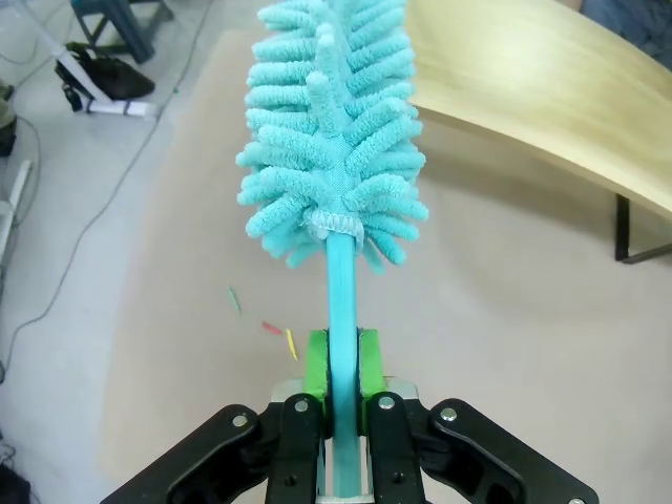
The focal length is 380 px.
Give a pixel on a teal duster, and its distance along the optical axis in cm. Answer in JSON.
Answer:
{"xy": [333, 146], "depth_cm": 13.0}

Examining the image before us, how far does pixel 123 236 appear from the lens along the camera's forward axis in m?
1.115

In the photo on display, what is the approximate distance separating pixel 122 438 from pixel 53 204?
1.183 m

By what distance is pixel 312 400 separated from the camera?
10.9cm

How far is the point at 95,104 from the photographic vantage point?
1.163m

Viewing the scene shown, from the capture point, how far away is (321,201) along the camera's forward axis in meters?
0.127

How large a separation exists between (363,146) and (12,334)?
1572mm

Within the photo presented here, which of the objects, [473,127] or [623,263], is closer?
[473,127]

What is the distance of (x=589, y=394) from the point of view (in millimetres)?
375

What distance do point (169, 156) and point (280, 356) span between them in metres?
0.262

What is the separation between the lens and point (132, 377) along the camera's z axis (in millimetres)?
375

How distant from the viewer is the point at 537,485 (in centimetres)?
6.7

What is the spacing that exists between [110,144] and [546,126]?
1384 mm

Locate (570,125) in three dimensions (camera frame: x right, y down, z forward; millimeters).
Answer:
(189, -107, 256)

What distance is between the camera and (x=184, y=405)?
0.371m

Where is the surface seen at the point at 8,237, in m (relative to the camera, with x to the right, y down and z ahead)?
(-1.292, -0.079, 1.104)

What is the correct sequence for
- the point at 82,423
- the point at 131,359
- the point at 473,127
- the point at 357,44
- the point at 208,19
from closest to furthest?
the point at 357,44
the point at 473,127
the point at 131,359
the point at 82,423
the point at 208,19

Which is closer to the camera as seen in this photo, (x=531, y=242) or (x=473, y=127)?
(x=473, y=127)
